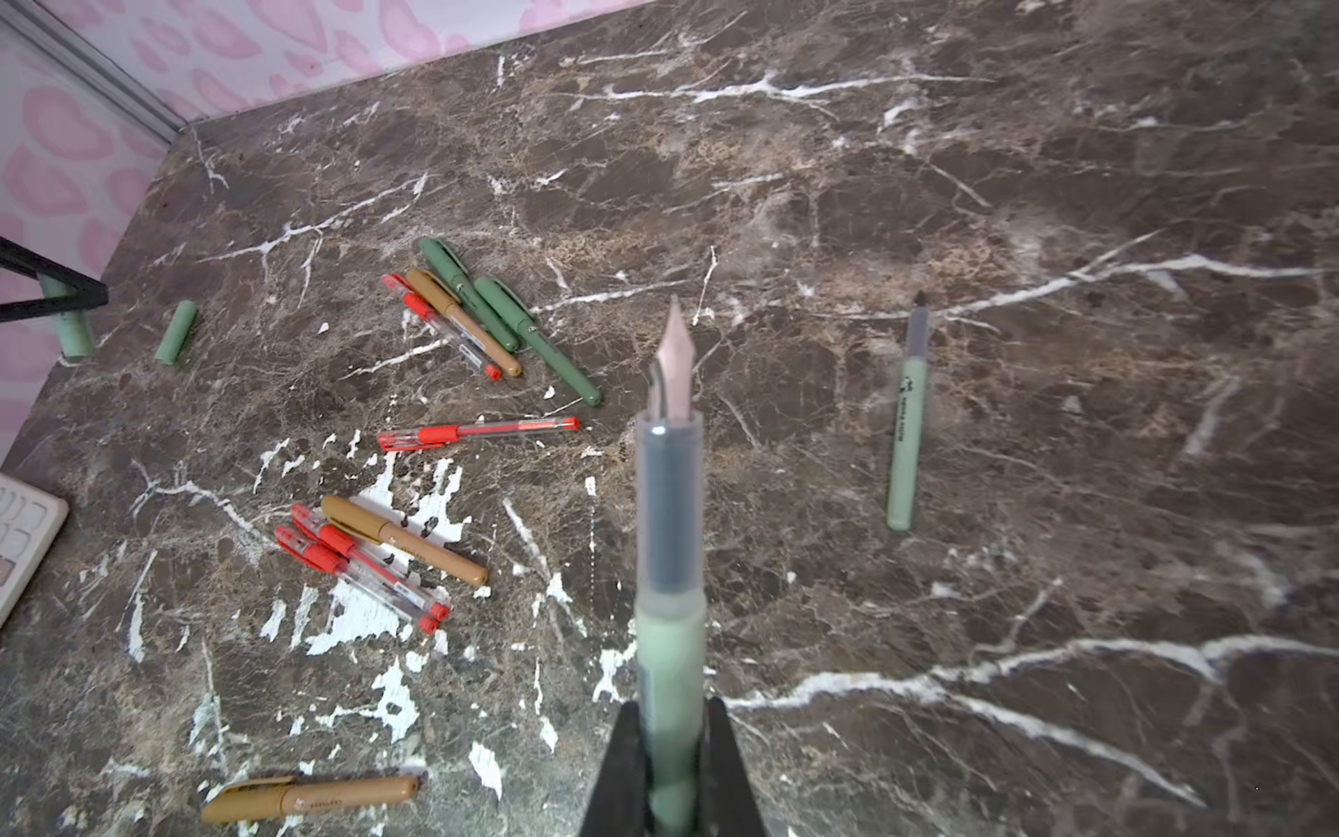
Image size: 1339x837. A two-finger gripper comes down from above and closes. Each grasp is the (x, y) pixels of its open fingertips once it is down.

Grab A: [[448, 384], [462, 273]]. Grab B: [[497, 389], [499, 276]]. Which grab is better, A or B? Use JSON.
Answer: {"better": "B", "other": "finger_hits_object"}

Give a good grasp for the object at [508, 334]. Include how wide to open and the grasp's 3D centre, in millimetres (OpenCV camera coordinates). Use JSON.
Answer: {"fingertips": [[453, 359], [513, 278]], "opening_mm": 71, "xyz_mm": [-131, -69, 343]}

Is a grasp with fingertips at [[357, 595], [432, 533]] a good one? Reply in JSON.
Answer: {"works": false, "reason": "slips"}

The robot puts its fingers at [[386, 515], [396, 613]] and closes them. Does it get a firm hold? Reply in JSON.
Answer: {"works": false, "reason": "too_narrow"}

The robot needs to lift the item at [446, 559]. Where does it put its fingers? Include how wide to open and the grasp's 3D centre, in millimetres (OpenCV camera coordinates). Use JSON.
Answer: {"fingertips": [[358, 632], [407, 491]], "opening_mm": 83, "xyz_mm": [-178, 83, 300]}

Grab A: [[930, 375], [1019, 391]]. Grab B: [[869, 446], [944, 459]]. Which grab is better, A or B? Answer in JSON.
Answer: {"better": "B", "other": "finger_hits_object"}

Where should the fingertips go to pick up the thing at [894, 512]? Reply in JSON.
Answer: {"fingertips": [[874, 398], [945, 408]]}

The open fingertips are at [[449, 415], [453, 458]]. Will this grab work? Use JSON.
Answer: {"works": true}

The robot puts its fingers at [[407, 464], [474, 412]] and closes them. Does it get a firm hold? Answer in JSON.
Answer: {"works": false, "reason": "slips"}

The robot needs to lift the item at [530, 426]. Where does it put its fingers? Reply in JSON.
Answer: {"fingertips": [[447, 479], [464, 396]]}

